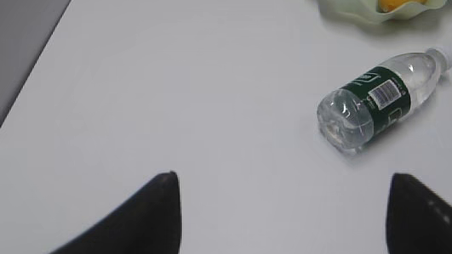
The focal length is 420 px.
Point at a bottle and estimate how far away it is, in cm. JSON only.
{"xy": [356, 111], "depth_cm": 39.4}
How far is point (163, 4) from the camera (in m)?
0.595
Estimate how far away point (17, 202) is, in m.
0.388
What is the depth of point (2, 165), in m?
0.414
